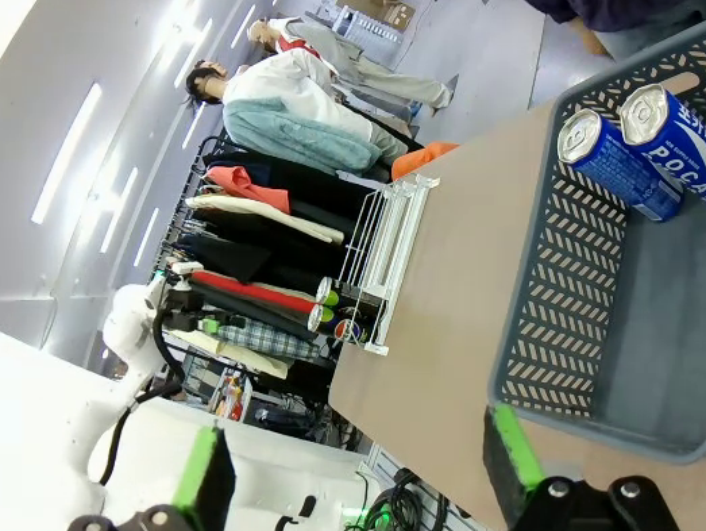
Question: Could you tell me how far apart pixel (x=613, y=527) and pixel (x=647, y=257) really are?
a) 8.4 in b) 70.3 in c) 17.1 in d) 34.6 in
Answer: c

Question: i need the depth for pixel (x=647, y=257)
a) 17.2 in b) 8.4 in c) 35.5 in
Answer: a

Question: What's the camera's distance to pixel (x=191, y=501)?
a) 1.2 in b) 2.1 in c) 3.9 in d) 0.7 in
Answer: c

Question: Which object, pixel (x=613, y=527) or pixel (x=656, y=261), has more distance to the camera?
a) pixel (x=656, y=261) b) pixel (x=613, y=527)
Answer: a

Question: I want to know how far pixel (x=643, y=357) is from the camera.
a) 15.9 in b) 45.3 in c) 26.8 in
Answer: a

Question: distance from camera to pixel (x=608, y=381)?
a) 17.0 in b) 8.5 in
Answer: a

